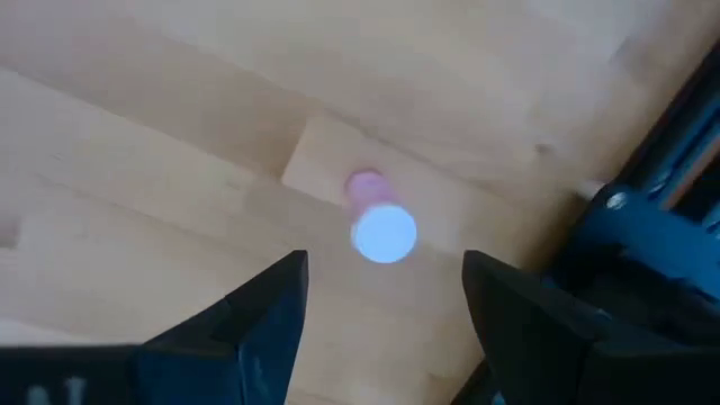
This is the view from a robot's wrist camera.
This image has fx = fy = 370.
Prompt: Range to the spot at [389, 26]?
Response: 18.5 centimetres

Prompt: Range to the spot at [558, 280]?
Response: 22.7 centimetres

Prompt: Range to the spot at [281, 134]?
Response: 19.8 centimetres

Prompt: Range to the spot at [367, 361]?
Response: 26.6 centimetres

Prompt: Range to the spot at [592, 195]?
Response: 23.4 centimetres

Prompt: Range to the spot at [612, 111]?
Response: 21.8 centimetres

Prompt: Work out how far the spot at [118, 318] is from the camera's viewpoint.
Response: 22.7 centimetres

